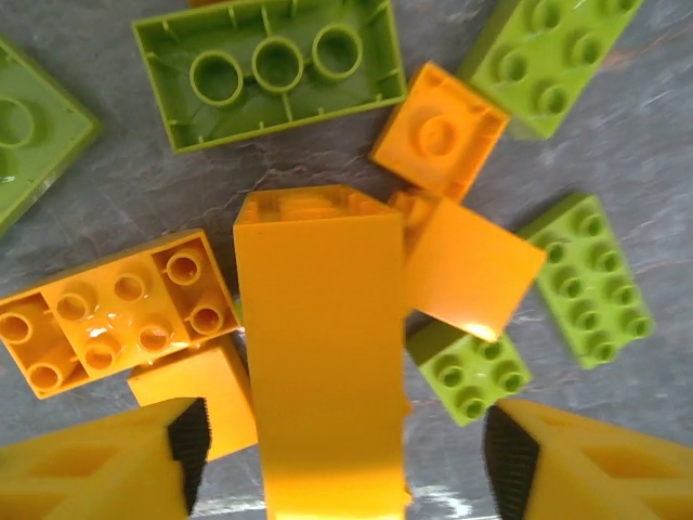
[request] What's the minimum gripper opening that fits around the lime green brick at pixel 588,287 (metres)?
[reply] 0.03 metres wide.
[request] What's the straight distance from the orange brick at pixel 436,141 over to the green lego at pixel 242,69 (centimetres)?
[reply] 6 centimetres
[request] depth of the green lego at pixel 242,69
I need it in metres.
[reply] Roughly 0.12 metres.
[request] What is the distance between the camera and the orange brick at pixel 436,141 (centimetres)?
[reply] Its depth is about 13 centimetres.
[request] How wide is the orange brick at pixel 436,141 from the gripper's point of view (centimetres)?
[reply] It's about 3 centimetres across.
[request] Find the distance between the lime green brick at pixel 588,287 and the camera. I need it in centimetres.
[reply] 16 centimetres.
